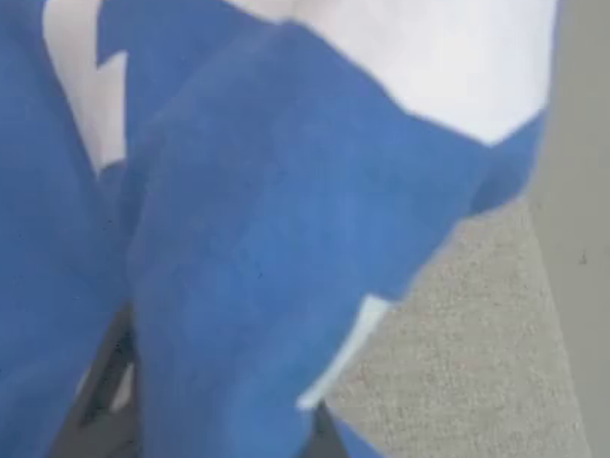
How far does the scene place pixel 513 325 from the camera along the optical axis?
261 millimetres

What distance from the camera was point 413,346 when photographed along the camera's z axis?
0.240 meters

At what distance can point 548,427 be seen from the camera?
0.250 metres

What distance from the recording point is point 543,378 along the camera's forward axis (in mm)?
257

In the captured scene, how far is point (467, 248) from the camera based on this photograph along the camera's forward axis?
265 millimetres

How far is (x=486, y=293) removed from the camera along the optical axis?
10.28 inches

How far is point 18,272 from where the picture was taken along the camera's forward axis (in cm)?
13.0

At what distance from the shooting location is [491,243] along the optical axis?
271 mm

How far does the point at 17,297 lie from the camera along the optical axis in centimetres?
12.9
